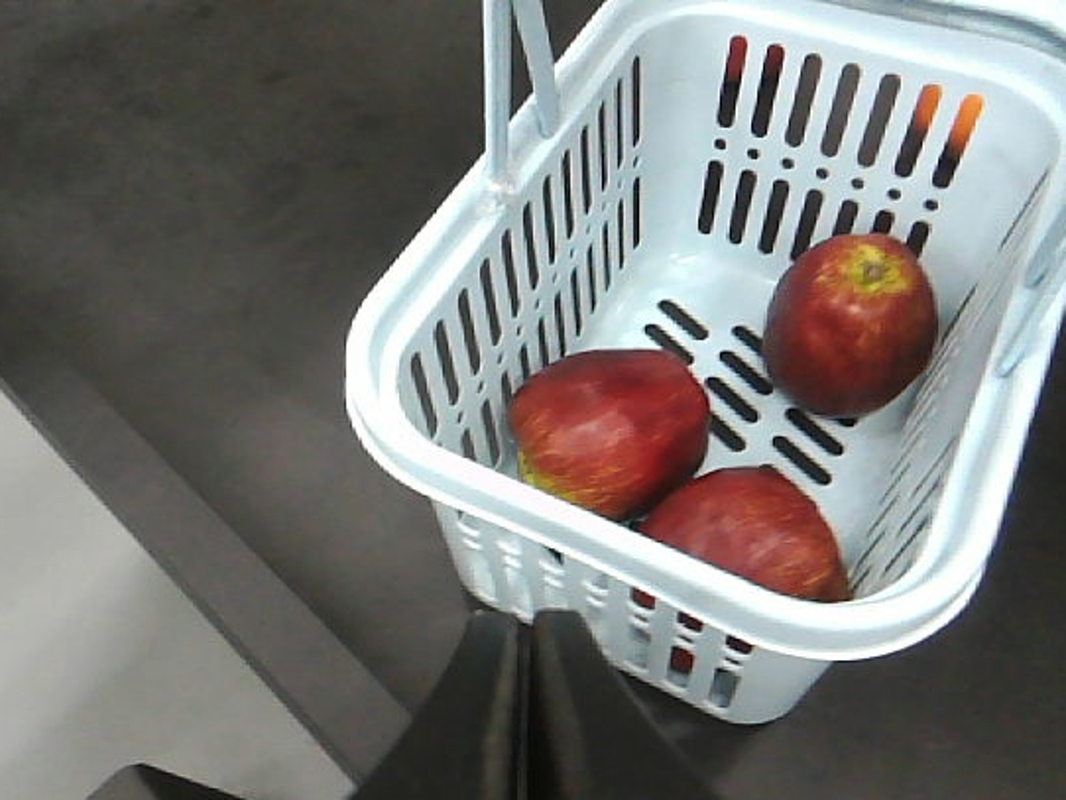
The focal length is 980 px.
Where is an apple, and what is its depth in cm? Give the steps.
Pixel: (852, 313)
Endpoints: (850, 234), (850, 415)
Apparent size = 415 - 234 = 181 px
Real size ≈ 7.7 cm
Depth = focal length × real size / apparent size = 980 × 7.7 / 181 = 41.7 cm
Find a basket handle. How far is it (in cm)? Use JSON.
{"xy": [498, 158], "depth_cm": 32.8}
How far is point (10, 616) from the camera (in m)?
1.249
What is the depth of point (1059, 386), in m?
0.479
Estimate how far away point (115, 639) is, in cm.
123.4
